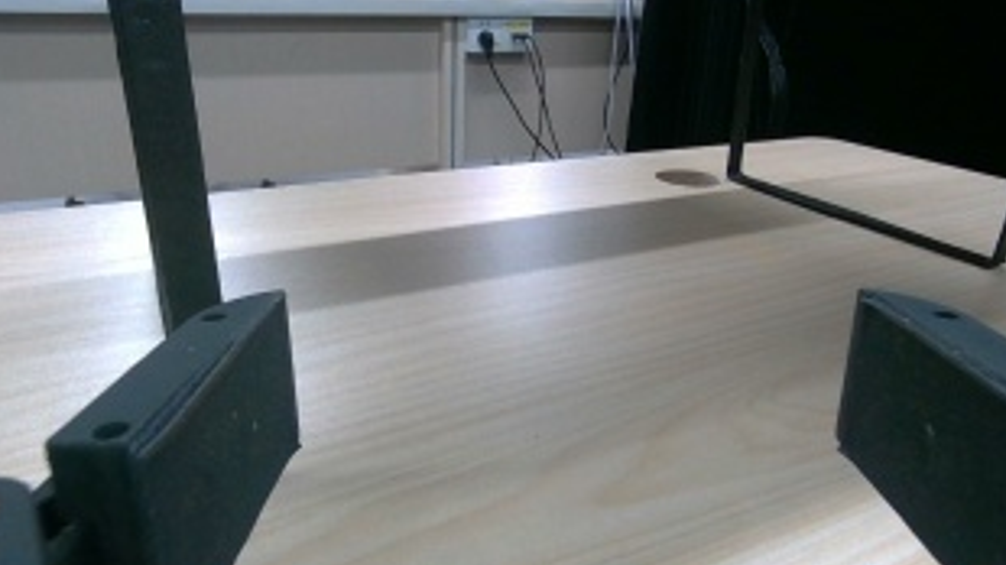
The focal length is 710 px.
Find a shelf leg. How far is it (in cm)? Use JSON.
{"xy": [157, 99], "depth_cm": 14.5}
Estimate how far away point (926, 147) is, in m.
1.145
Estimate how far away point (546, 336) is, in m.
0.265
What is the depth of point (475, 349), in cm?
25.5
